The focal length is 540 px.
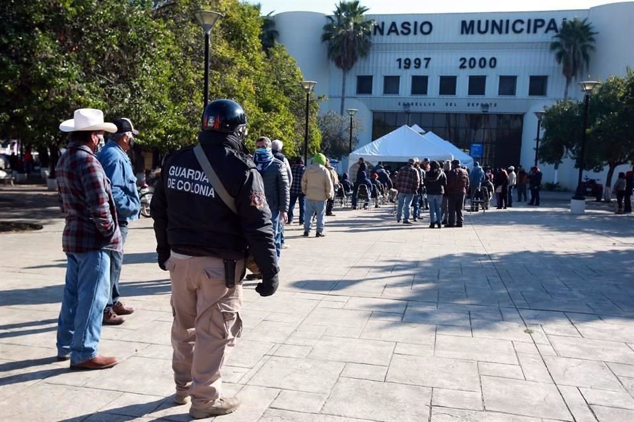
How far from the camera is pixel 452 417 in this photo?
10.7 ft

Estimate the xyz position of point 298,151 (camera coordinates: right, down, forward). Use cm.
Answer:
(-118, -389, 3491)

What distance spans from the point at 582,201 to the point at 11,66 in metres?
17.7

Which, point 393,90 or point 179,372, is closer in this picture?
point 179,372

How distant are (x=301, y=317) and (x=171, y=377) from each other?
5.90ft

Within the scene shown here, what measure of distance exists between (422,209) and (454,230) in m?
5.92

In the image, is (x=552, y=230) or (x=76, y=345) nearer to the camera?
(x=76, y=345)

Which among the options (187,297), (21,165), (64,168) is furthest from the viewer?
(21,165)

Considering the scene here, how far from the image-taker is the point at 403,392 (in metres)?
3.60

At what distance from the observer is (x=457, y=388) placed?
3.70 m

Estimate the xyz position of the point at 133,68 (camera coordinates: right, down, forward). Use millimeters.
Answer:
(-4426, -3425, 12898)

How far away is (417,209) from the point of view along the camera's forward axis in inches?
599

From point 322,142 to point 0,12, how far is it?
97.9ft

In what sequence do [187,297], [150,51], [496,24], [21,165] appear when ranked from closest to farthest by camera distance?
[187,297] < [150,51] < [21,165] < [496,24]

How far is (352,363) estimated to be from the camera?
4.11m

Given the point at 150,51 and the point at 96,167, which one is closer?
the point at 96,167

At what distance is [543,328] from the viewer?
513cm

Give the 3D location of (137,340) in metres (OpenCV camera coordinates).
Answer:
(-1.50, 1.08, 4.48)

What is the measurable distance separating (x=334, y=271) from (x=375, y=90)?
1565 inches

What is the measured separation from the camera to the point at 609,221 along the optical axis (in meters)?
16.4

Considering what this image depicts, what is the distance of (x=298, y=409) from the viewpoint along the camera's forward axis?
332 centimetres

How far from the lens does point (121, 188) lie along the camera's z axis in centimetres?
462

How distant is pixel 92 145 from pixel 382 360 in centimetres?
272
